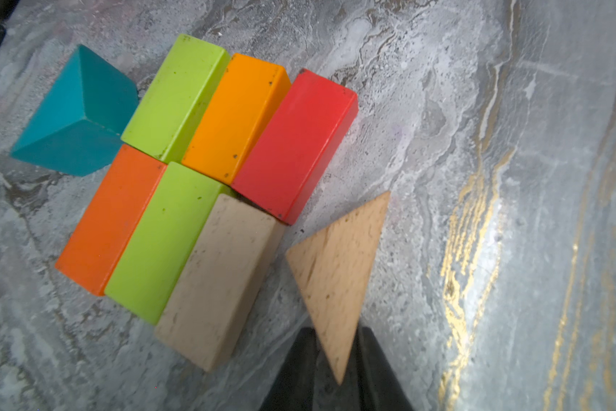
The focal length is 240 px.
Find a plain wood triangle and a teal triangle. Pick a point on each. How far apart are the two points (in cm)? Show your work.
Plain wood triangle: pixel (337, 271), depth ~ 8.9 cm
Teal triangle: pixel (75, 112), depth ~ 10.4 cm
Offset in the image plane ~ 12.8 cm
Depth offset = 10.4 - 8.9 = 1.5 cm
Straight-line distance = sqrt(offset in the image plane**2 + depth offset**2) = sqrt(12.8**2 + 1.5**2) = 12.9 cm
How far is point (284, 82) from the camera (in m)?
0.113
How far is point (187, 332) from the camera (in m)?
0.093
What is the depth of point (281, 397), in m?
0.063
